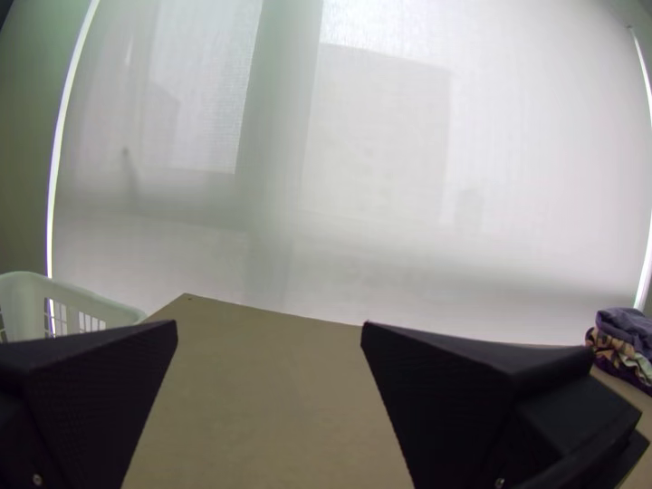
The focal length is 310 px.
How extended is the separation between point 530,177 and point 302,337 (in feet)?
2.005

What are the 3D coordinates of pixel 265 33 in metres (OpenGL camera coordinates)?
(-0.104, 0.439, -0.534)

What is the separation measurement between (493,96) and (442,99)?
0.143m

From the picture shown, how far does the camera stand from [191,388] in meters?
0.288

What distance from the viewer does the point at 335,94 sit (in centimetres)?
56.1

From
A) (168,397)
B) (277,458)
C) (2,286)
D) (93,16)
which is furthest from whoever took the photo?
(93,16)

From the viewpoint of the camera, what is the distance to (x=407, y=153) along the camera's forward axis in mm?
584

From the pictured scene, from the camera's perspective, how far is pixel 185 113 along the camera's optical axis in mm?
547

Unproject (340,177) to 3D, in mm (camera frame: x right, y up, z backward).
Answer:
(29, 125, -584)

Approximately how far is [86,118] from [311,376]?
2.389ft

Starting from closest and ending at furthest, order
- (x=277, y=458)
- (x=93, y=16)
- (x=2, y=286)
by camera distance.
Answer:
1. (x=277, y=458)
2. (x=2, y=286)
3. (x=93, y=16)

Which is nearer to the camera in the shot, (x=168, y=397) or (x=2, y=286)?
(x=168, y=397)

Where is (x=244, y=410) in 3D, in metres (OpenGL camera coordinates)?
(-0.076, -0.168, -0.275)

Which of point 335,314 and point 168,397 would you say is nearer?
point 168,397

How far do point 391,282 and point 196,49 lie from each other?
0.636 metres

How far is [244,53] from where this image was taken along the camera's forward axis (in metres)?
0.538

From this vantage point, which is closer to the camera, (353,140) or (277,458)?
(277,458)

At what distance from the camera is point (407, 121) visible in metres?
0.576

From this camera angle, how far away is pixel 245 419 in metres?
0.262

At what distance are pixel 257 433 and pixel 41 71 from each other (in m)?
1.010

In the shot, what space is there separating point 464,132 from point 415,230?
0.777 ft

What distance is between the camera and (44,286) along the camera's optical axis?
1.479ft

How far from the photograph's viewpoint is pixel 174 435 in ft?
0.695
